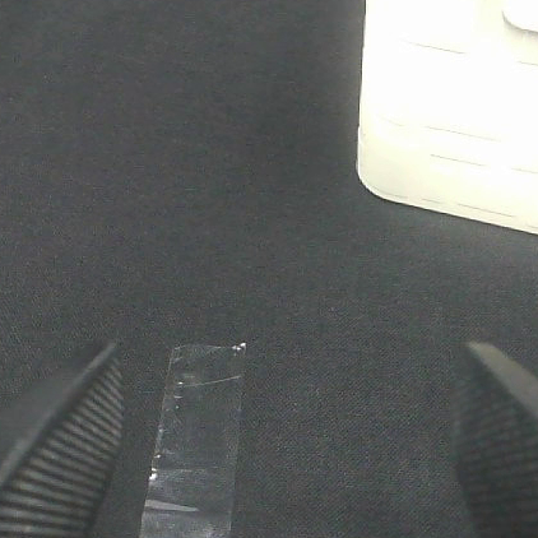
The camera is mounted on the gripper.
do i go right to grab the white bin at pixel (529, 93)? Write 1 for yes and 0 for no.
1
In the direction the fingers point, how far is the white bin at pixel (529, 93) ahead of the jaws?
24.1 cm
